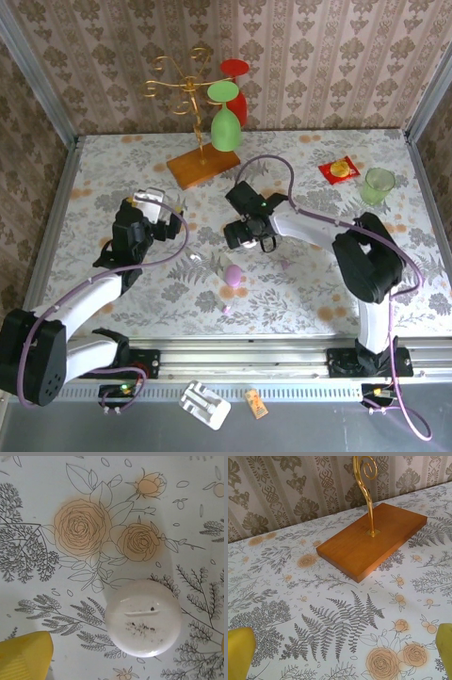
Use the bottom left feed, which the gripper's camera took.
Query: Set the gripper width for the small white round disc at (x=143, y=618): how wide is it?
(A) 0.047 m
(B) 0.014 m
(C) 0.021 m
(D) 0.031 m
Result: (A) 0.047 m
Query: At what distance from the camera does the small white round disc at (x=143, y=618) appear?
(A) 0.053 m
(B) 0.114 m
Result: (B) 0.114 m
